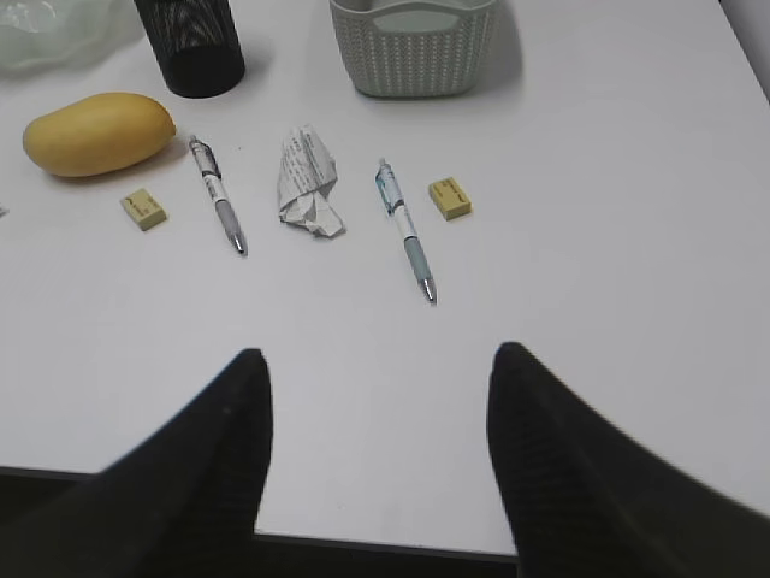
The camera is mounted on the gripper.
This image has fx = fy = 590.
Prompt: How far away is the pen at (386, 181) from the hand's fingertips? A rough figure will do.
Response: roughly 14 inches

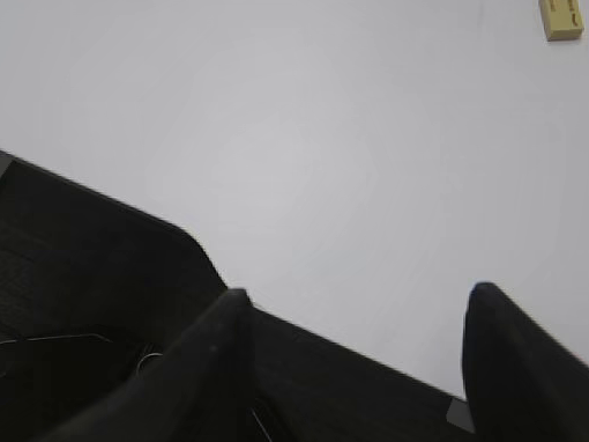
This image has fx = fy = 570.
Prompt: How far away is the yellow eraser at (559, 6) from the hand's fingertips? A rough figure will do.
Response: roughly 12 inches

